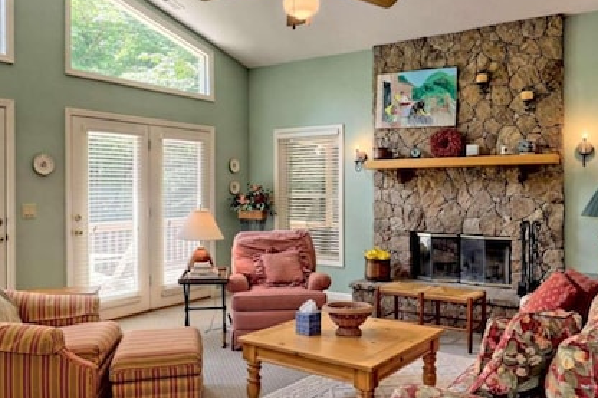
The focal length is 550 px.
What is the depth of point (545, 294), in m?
2.721
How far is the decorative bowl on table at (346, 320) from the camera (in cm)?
339.6
